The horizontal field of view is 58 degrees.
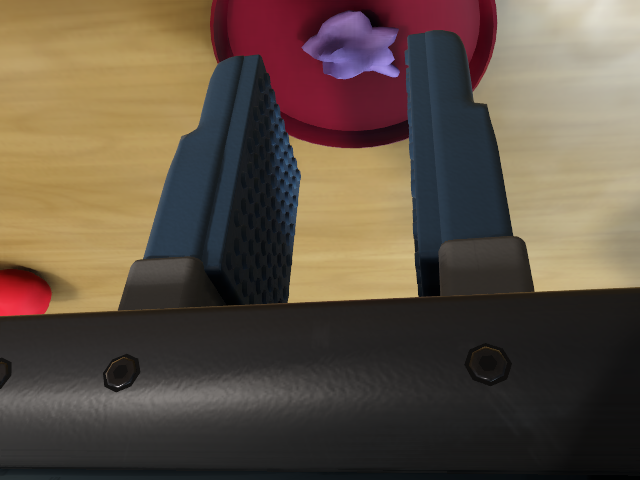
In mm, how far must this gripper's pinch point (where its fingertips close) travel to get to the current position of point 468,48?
45

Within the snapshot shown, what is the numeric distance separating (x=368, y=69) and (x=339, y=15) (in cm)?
1.7

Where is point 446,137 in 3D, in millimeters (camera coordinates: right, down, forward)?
(20, -16, 91)

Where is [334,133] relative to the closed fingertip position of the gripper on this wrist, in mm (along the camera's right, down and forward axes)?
(-2, -4, 47)

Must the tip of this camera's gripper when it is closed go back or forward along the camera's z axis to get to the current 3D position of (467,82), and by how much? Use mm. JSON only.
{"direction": "back", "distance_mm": 28}

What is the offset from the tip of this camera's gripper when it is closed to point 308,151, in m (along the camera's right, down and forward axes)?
(-0.010, -0.001, 0.060)

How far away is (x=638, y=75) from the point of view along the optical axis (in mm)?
157

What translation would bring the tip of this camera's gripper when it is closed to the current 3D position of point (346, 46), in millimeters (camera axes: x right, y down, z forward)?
(1, -20, 13)

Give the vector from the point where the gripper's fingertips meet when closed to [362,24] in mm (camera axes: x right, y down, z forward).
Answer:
(4, -24, 11)

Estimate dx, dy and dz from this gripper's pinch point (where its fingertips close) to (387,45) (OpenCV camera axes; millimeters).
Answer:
(11, -20, 15)

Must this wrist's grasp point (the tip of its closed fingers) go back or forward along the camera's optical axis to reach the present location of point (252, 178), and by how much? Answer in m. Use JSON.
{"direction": "back", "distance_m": 0.024}

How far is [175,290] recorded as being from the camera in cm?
8.2

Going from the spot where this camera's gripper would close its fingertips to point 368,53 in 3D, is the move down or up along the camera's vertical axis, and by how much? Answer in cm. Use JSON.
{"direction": "up", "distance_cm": 1.9}

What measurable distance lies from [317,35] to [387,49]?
0.018 meters

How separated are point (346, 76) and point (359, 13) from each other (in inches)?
0.63

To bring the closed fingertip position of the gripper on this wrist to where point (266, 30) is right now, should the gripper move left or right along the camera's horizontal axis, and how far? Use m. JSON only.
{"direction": "left", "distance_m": 0.020}

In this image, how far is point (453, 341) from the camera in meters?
0.064

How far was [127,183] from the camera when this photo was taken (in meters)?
0.206

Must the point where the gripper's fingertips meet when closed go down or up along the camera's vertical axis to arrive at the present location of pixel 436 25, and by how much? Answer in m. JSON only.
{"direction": "up", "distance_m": 0.026}

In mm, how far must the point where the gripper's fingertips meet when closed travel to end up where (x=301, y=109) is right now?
44
